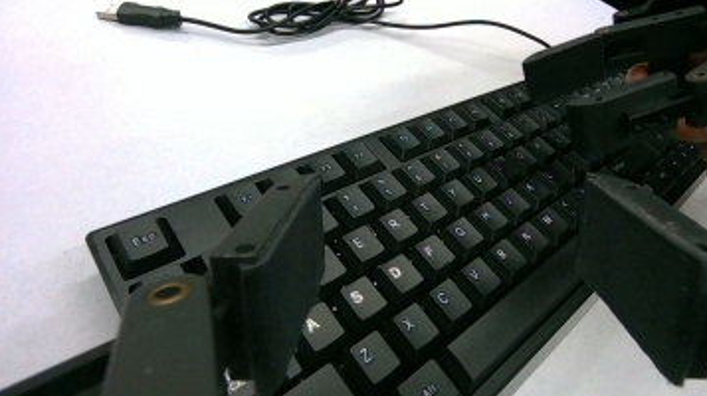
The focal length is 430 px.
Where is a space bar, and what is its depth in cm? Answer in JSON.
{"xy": [480, 349], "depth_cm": 15.6}
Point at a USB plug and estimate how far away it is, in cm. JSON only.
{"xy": [127, 12], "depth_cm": 26.2}
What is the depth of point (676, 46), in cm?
21.1
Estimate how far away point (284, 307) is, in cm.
7.9
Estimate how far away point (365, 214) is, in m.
0.182
